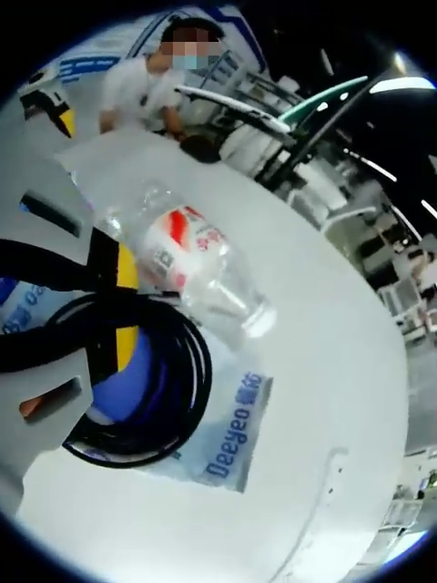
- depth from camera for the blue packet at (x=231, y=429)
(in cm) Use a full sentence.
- The distance between the lens and the blue packet at (x=231, y=429) is 12.2cm.
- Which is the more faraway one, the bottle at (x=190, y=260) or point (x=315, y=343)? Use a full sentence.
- Of the bottle at (x=190, y=260) and point (x=315, y=343), the more remote from the camera is point (x=315, y=343).
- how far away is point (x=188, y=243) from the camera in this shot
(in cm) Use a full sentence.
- The photo places point (x=188, y=243) at a depth of 12.4cm.
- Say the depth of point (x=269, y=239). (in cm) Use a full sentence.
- The photo places point (x=269, y=239) at a depth of 27.5cm.
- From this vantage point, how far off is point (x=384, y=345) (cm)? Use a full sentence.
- In camera coordinates, point (x=384, y=345) has a depth of 37.7cm.
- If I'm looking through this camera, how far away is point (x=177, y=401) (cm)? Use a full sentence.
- The camera sees point (x=177, y=401) at a depth of 11.1cm.
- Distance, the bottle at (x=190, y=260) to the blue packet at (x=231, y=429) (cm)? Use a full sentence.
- The real-world distance between the bottle at (x=190, y=260) and the blue packet at (x=231, y=429) is approximately 12.6cm.
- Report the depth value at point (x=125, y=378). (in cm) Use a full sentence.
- Seen from the camera, point (x=125, y=378) lies at a depth of 10.7cm.
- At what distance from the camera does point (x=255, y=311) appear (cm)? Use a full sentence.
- Point (x=255, y=311) lies at roughly 14.3cm from the camera.
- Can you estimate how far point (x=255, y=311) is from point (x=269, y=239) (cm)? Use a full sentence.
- The actual distance between point (x=269, y=239) and point (x=255, y=311) is close to 17.3cm.
